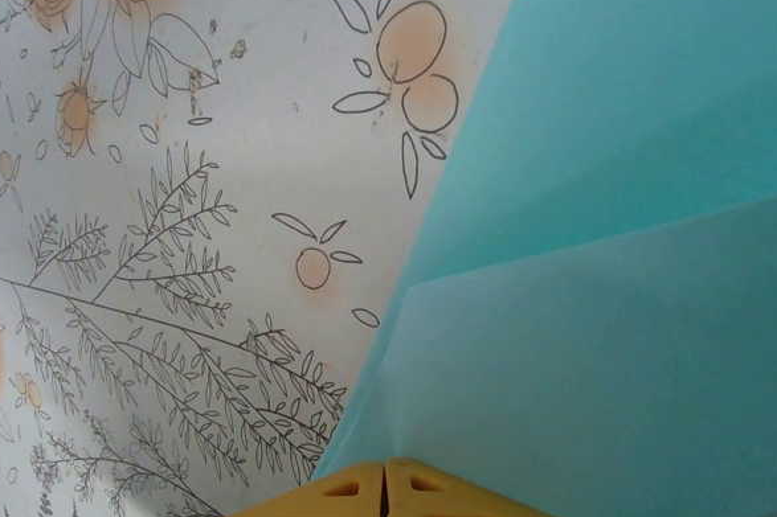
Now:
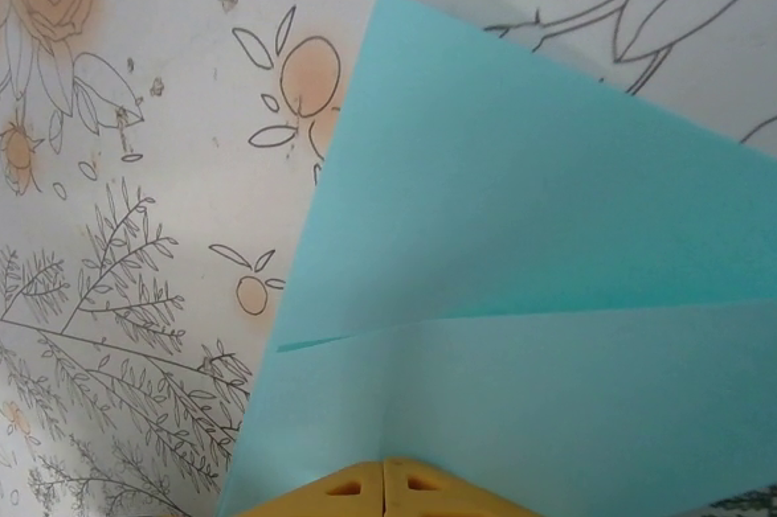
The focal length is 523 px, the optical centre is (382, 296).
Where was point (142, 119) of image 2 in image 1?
[217, 82]
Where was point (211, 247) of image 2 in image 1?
[274, 216]
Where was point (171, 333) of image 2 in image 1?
[215, 306]
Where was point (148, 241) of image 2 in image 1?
[205, 208]
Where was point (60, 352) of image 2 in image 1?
[87, 322]
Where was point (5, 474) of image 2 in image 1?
[6, 449]
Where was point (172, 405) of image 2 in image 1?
[205, 383]
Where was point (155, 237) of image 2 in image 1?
[213, 204]
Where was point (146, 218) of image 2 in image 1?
[205, 184]
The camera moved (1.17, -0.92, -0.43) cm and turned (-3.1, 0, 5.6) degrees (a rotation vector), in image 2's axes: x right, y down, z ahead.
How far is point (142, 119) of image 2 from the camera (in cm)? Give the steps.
Same point in image 1: (217, 82)
Lens distortion: small
With the camera's turn undone = (217, 82) rotated by (3.1, 0, -5.6) degrees = (191, 66)
Parallax in y = 66 - 119 = -53 px
Pixels from centre = 66 - 296 = -230 px
Depth = (focal length * move down - pixels from centre * move ahead) / parallax = (523 * (-0.92) - (-230) * (-0.43)) / (-53) = (-481.16 - 98.9) / (-53) = -580.06 / (-53) = 10.9 cm
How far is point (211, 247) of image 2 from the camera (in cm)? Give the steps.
Same point in image 1: (274, 216)
Lens distortion: small
With the camera's turn undone = (274, 216) rotated by (3.1, 0, -5.6) degrees = (264, 198)
Parallax in x = 264 - 211 = 53 px
Pixels from centre = 264 - 382 = -118 px
Depth = (focal length * move right - pixels from centre * move ahead) / parallax = (523 * 1.17 - (-118) * (-0.43)) / 53 = (611.91 - 50.74) / 53 = 561.17 / 53 = 10.6 cm
